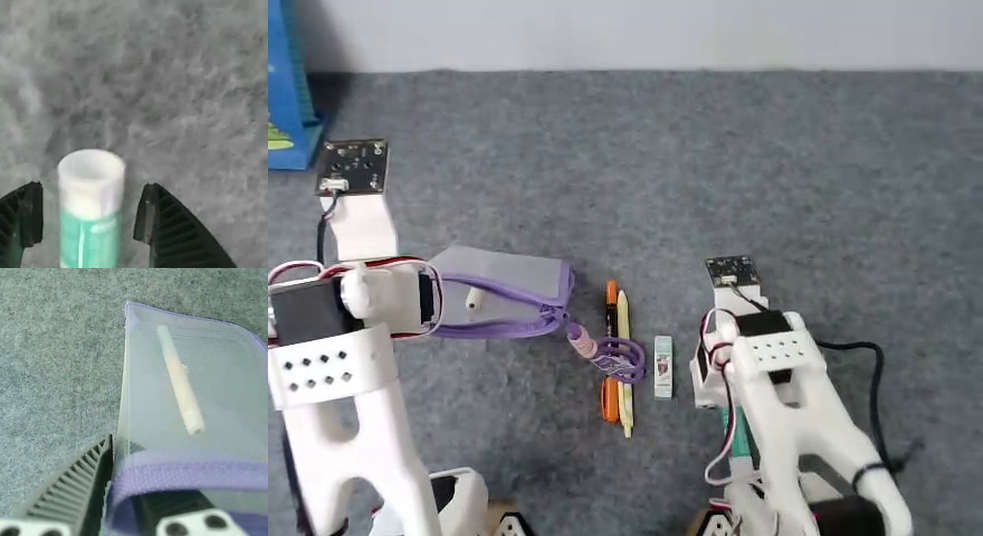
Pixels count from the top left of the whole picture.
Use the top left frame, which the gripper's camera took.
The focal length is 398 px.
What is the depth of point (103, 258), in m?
0.13
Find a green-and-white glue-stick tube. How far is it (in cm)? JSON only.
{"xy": [90, 246], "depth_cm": 12.7}
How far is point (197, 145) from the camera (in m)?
0.13
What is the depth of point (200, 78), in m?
0.12
